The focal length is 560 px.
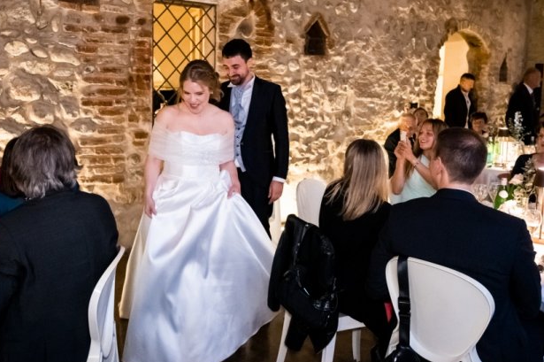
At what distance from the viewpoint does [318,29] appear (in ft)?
20.9

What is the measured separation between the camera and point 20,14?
12.8ft

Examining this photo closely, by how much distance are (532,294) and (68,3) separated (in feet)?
12.0

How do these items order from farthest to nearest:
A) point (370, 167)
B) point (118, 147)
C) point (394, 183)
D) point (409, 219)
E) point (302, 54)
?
1. point (302, 54)
2. point (118, 147)
3. point (394, 183)
4. point (370, 167)
5. point (409, 219)

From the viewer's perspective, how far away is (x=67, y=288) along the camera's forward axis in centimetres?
187

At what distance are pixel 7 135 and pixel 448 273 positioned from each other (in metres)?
3.32

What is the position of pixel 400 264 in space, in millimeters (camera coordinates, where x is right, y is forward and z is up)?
(457, 2061, -296)

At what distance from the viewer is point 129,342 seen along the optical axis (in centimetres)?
283

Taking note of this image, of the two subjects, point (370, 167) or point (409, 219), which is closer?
point (409, 219)

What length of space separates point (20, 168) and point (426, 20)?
22.8ft

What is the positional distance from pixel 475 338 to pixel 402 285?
29cm

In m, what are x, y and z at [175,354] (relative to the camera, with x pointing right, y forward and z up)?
(-0.48, 2.78, -0.86)

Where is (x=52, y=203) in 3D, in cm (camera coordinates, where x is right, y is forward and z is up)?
(-75, 185, -8)

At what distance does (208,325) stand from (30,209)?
4.31ft

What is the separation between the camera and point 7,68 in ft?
12.8

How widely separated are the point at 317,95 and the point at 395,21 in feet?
5.72

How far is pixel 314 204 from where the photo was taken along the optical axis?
338cm

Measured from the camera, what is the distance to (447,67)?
10.2 metres

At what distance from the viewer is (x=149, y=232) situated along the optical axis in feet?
9.39

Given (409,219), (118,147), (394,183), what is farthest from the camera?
(118,147)

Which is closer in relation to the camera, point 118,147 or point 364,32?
point 118,147

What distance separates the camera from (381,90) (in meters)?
7.39

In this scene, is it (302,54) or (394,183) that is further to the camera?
(302,54)
